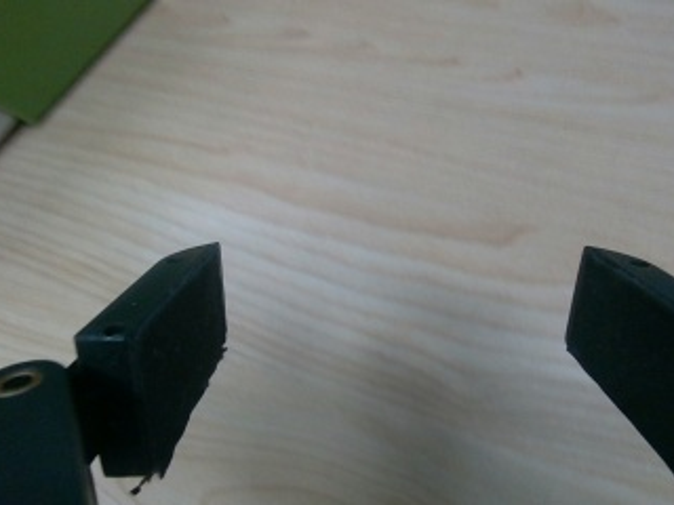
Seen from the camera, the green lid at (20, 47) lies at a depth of 8.1 inches.
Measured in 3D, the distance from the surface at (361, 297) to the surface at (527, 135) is 4.4 inches.
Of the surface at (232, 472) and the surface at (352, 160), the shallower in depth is the surface at (232, 472).
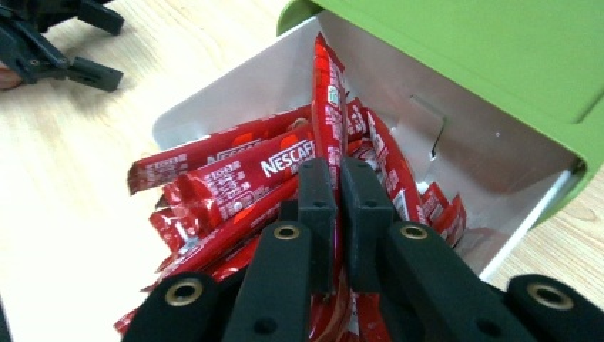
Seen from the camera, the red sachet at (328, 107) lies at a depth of 5.3 inches.
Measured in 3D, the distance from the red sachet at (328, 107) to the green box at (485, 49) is 2.8 inches.
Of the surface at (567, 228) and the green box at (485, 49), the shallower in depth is the green box at (485, 49).
